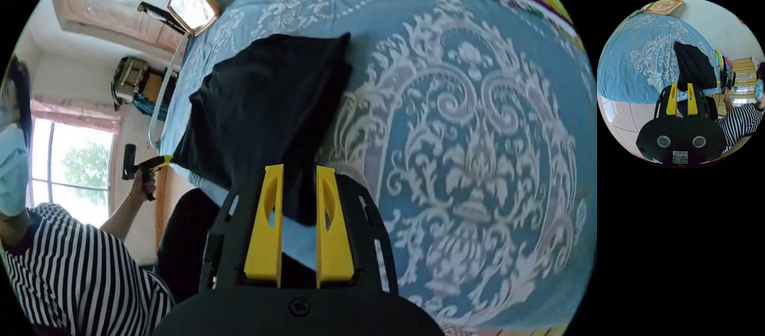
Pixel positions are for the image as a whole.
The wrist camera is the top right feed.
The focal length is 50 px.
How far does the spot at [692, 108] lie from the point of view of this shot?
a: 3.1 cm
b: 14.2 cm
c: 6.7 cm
c
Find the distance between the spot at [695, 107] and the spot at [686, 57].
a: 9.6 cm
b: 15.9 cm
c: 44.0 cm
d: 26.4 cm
d
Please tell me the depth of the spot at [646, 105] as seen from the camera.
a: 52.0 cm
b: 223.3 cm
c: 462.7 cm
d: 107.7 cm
a
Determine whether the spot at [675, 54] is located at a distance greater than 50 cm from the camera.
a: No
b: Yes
a
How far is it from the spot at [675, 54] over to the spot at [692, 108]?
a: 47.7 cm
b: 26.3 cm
b
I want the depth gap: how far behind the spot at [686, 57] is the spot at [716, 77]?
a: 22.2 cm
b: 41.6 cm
b
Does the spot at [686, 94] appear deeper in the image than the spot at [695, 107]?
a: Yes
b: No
a
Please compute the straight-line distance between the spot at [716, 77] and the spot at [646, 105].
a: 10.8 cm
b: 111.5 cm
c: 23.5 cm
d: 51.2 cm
b
